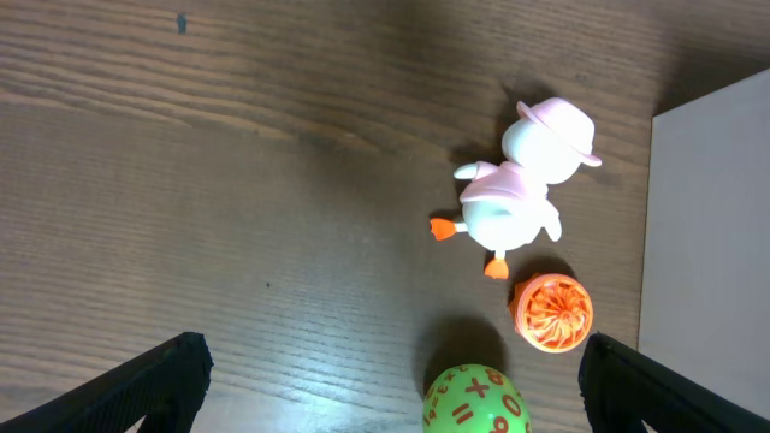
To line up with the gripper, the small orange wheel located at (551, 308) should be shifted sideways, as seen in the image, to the left.
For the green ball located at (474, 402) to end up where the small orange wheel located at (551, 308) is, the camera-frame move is 5.9 centimetres right, 4.4 centimetres up and 3.8 centimetres forward.
